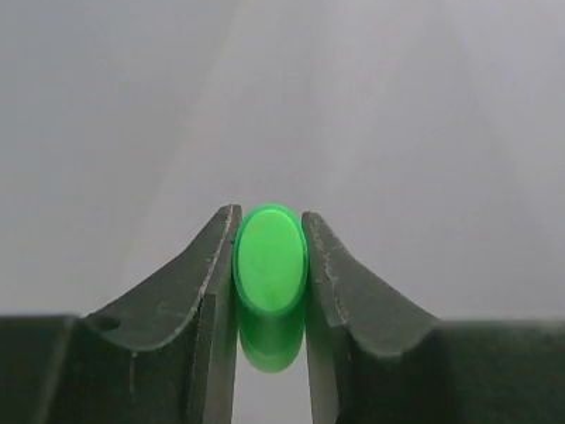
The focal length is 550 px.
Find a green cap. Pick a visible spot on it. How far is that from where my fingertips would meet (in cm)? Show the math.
Where the fingertips would meet: pixel (271, 221), depth ≈ 14.9 cm
Green cap: pixel (269, 244), depth ≈ 11.7 cm
Ahead = object depth - fingertip depth = 11.7 - 14.9 = -3.2 cm
Right of the fingertips ≈ 0.0 cm
Down from the fingertips ≈ 0.1 cm
Straight-line distance = √(ahead² + right² + down²) = √((-3.2)² + 0.0² + 0.1²) = 3.2 cm
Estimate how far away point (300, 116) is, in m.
0.75
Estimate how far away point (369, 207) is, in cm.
73.6
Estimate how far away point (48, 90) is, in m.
0.69
